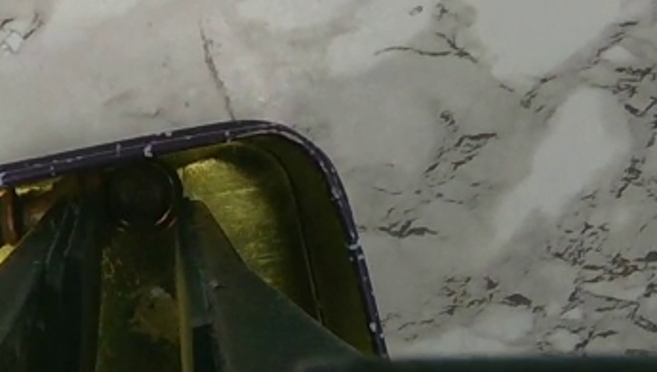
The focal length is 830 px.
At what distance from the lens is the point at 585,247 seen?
0.194 m

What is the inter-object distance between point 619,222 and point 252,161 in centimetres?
8.2

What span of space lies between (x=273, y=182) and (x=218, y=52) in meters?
0.030

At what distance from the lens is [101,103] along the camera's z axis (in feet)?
0.562

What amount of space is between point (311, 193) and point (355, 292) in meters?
0.022

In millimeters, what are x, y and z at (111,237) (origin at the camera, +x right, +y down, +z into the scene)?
(-44, 11, 167)

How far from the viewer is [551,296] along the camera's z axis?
193 mm

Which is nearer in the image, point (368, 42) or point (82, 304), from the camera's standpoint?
point (82, 304)

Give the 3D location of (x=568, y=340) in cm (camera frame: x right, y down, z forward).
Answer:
(5.0, 3.2, 19.3)

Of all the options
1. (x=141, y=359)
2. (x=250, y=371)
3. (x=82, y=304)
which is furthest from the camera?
(x=141, y=359)

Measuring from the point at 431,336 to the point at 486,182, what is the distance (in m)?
0.035

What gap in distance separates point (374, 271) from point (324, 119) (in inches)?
1.34

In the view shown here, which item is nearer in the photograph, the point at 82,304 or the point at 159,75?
the point at 82,304

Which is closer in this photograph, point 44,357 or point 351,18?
point 44,357

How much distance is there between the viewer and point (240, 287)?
3.96 inches

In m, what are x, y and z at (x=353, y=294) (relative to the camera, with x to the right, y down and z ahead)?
(0.004, 0.021, 0.172)

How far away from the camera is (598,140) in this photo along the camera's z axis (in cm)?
19.5

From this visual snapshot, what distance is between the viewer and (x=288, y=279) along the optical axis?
0.175 metres

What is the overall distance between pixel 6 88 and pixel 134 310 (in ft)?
0.178

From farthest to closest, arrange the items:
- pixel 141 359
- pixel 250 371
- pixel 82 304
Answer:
pixel 141 359 > pixel 82 304 > pixel 250 371

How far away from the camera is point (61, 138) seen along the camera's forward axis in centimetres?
17.0

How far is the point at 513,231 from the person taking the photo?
0.191 metres

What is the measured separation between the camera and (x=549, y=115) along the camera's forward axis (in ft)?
0.631
